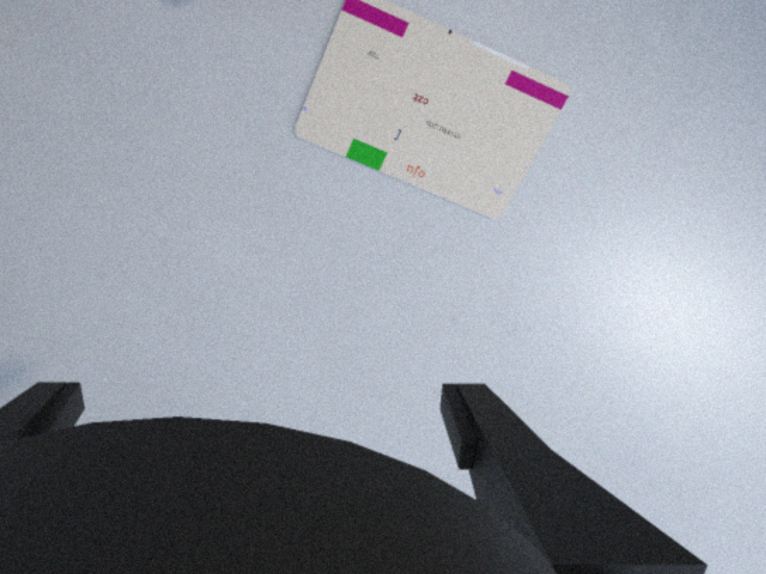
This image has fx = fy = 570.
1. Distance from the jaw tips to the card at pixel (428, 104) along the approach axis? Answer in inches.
Around 4.9 inches.
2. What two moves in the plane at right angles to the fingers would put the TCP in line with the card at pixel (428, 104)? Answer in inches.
Right by 2.0 inches, up by 1.4 inches.
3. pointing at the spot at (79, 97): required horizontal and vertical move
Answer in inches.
Left by 3.0 inches, up by 1.5 inches.
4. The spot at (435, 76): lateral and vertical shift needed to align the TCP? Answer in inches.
Right by 2.0 inches, up by 1.8 inches.
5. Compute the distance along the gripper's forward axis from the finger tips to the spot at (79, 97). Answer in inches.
Around 5.0 inches.
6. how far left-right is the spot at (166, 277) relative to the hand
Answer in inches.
Left by 2.0 inches.
